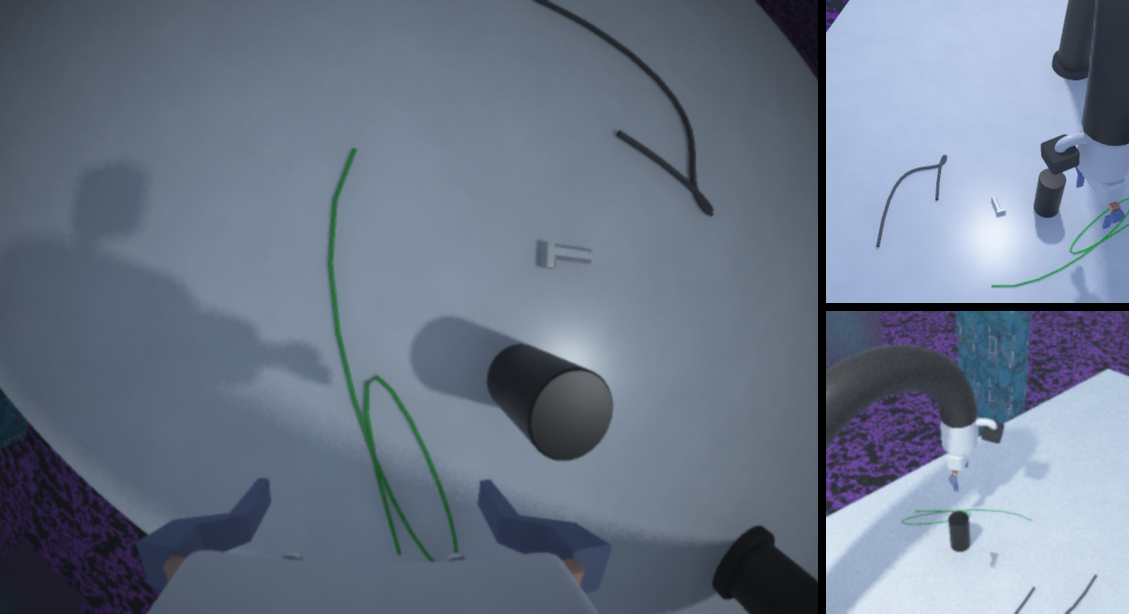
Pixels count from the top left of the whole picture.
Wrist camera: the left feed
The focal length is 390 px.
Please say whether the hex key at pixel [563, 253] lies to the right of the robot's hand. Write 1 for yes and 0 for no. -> 1
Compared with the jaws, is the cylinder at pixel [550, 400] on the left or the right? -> Right
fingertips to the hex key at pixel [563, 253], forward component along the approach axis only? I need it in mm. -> Approx. 97 millimetres
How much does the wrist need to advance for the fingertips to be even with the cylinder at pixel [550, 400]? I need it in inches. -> Approx. 1.1 inches
